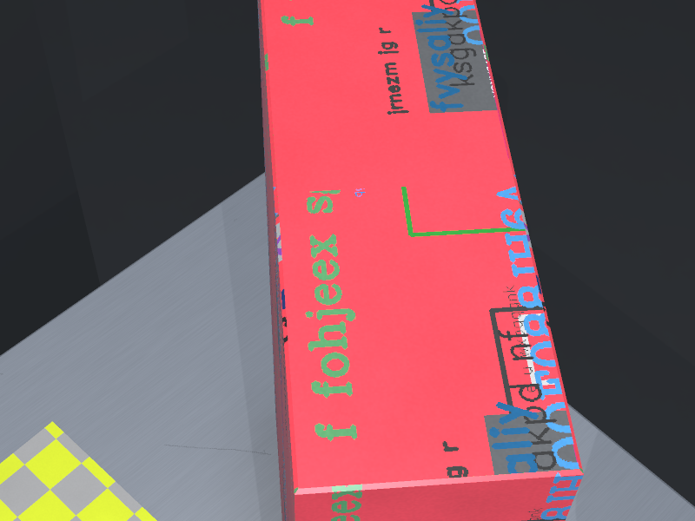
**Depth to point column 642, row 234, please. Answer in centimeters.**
Point column 642, row 234 appears at a camera distance of 173.6 centimeters.

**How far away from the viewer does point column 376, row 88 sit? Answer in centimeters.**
The range from the camera to point column 376, row 88 is 28.0 centimeters.

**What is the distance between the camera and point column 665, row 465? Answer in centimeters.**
The camera sees point column 665, row 465 at a depth of 151.1 centimeters.

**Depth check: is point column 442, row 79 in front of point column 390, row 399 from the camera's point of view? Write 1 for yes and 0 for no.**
0

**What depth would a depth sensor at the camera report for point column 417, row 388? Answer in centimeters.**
Along the camera's viewing axis, point column 417, row 388 is 23.1 centimeters out.

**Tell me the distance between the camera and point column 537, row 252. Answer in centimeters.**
The photo places point column 537, row 252 at a depth of 171.1 centimeters.

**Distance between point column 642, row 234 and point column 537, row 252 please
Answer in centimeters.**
Point column 537, row 252 lies at a distance from point column 642, row 234 of about 16.1 centimeters.

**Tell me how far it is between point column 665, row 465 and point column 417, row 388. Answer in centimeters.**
distance from point column 665, row 465 to point column 417, row 388 is roughly 135.8 centimeters

